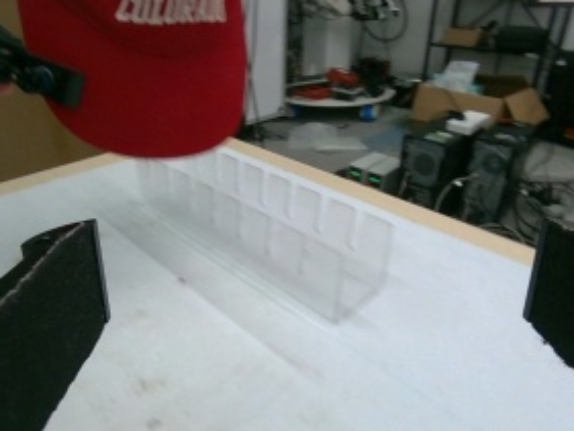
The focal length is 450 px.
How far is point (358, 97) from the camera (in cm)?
306.5
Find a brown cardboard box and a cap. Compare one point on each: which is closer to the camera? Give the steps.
Brown cardboard box: pixel (509, 101), depth: about 237.2 cm
Cap: pixel (141, 29), depth: about 27.3 cm
Comparison: 27.3 < 237.2
Answer: cap
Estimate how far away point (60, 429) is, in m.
0.271
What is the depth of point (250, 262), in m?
0.406
